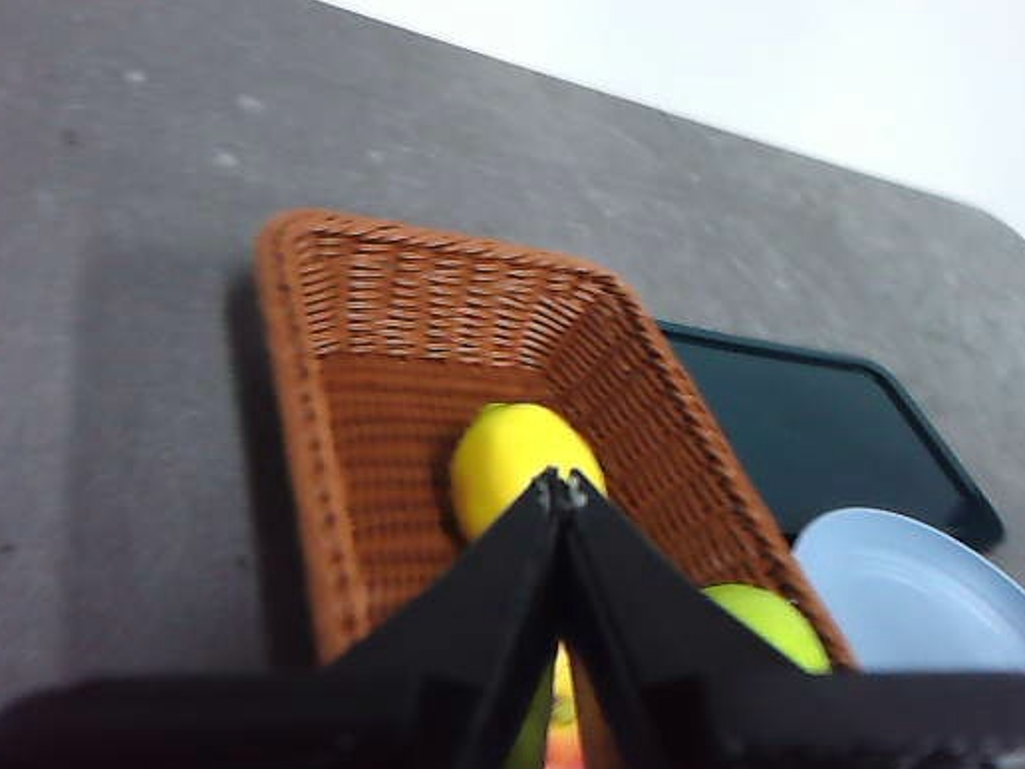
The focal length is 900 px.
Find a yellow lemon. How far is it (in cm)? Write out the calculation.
Location: (513, 440)
Edges: (452, 482), (579, 436)
Size in pixels = √((579 - 452)² + (482 - 436)²) = 135 px
True size ≈ 5.2 cm
Distance from the camera = focal length · true size / size in pixels = 900 · 5.2 / 135 = 34.7 cm
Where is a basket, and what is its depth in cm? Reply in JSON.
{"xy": [402, 326], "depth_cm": 42.6}
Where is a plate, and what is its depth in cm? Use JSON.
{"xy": [910, 595], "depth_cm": 47.9}
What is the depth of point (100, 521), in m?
0.310
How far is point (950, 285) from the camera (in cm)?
88.5
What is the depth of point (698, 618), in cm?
8.7
